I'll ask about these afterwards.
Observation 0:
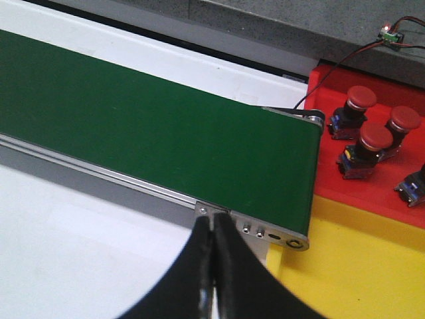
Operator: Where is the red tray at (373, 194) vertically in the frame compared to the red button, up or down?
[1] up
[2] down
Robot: 2
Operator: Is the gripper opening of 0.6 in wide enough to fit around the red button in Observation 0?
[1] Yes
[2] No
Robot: 2
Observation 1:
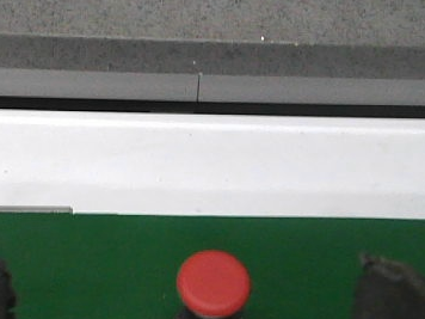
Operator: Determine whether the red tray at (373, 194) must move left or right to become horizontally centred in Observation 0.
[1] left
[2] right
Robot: 1
